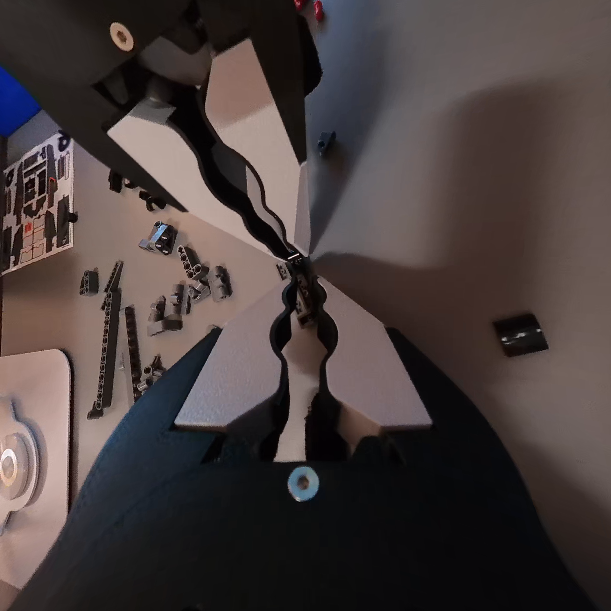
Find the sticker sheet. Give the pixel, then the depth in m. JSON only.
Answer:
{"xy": [36, 205], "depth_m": 0.310}

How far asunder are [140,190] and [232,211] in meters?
0.176

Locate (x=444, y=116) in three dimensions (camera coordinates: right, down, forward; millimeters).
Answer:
(79, -107, 145)

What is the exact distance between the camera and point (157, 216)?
0.749 feet

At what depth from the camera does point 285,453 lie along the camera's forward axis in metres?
0.164

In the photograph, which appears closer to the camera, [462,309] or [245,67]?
[245,67]

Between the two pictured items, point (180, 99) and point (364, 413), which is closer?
point (364, 413)

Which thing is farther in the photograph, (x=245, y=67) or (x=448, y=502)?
(x=245, y=67)

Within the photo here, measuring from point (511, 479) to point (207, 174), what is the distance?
0.140 meters

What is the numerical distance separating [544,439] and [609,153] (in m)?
0.134

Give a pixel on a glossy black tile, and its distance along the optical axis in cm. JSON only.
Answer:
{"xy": [519, 334], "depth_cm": 12.0}

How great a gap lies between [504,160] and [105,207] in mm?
330

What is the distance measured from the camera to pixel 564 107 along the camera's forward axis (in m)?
0.124

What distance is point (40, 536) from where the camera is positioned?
0.245 m

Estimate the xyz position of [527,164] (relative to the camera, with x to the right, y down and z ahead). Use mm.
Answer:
(111, -70, 128)

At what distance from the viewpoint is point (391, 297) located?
0.148 meters

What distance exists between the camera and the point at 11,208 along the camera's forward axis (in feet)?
1.092

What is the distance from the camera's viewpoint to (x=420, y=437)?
0.061 meters

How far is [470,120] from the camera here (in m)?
0.140
